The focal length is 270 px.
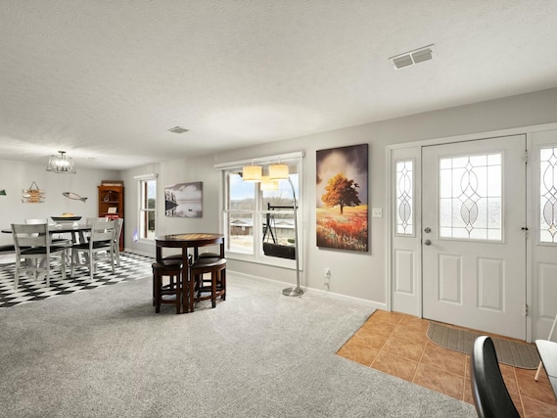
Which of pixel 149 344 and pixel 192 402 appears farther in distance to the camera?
pixel 149 344

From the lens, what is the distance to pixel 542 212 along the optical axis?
2.38m

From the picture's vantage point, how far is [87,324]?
293 centimetres

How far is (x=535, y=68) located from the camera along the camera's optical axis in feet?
6.54

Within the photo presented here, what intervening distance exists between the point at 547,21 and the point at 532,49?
32 cm

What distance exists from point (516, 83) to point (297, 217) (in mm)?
2778

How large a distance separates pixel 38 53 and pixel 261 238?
3.38 metres

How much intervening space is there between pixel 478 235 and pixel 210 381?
280 centimetres

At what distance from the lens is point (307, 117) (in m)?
3.22

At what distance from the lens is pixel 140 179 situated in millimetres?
7063

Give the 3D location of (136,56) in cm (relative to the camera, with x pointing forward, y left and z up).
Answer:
(196, 100, 108)

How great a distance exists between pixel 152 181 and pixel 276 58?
602cm

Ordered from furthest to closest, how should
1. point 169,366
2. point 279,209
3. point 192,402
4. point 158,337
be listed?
point 279,209 > point 158,337 > point 169,366 > point 192,402

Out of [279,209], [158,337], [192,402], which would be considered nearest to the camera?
[192,402]

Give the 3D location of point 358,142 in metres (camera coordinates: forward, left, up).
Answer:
(3.44, -1.04, 0.86)

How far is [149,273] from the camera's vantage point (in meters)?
5.11

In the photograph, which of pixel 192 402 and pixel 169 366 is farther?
pixel 169 366

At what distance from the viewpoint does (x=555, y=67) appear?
6.47 feet

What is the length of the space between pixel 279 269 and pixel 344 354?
2.10 metres

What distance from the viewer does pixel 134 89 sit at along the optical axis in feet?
8.27

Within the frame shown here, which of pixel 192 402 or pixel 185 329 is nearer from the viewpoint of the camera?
pixel 192 402

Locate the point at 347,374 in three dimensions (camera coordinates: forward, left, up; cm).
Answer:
(200, -52, -123)

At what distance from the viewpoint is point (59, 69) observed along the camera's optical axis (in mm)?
2168
